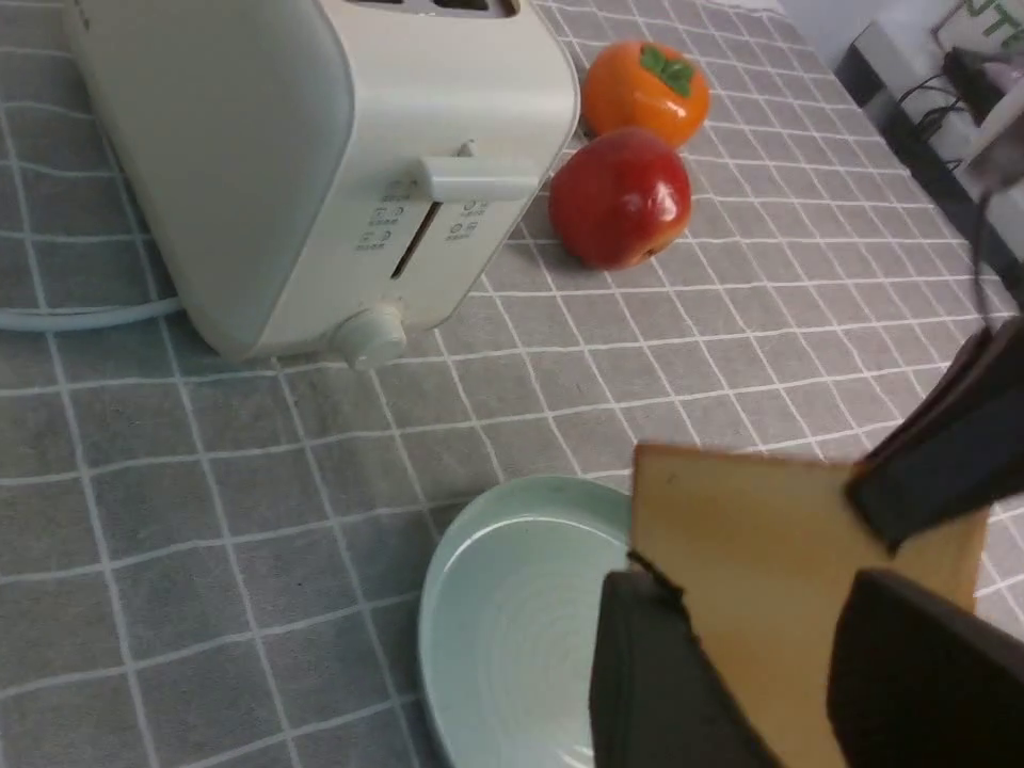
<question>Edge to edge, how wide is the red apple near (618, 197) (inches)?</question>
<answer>around 3.1 in</answer>
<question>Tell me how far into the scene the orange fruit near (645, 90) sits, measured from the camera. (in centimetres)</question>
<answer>around 61.5 cm</answer>
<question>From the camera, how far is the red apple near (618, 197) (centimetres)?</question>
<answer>around 53.3 cm</answer>
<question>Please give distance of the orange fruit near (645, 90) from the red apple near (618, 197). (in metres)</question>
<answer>around 0.125 m</answer>
